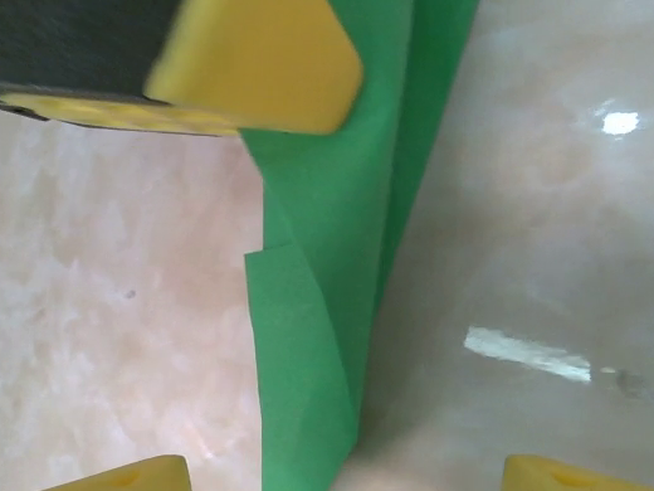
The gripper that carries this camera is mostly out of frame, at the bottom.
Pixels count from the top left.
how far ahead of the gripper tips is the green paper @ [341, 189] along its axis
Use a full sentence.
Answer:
Moving straight along its axis, the tool tip reaches the level of the green paper @ [341, 189] after 3.3 centimeters.
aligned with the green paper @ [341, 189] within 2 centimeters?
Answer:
No
